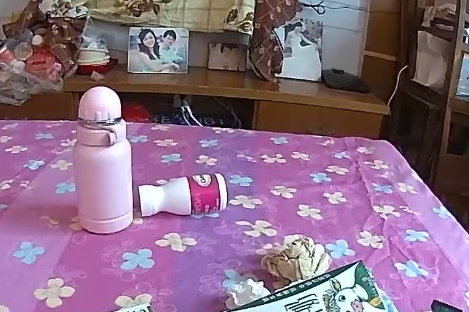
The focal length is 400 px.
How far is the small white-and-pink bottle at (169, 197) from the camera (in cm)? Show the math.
Real size ≈ 11.4 cm
Edge pixels: (136, 200), (227, 192)
Size in pixels = sqrt((227 - 136)^2 + (200 - 192)^2) = 91 px
Depth = focal length * real size / size in pixels = 400 * 11.4 / 91 = 50.1 cm
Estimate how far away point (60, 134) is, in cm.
77.0
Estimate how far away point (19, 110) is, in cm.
140.3
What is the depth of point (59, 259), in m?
0.42
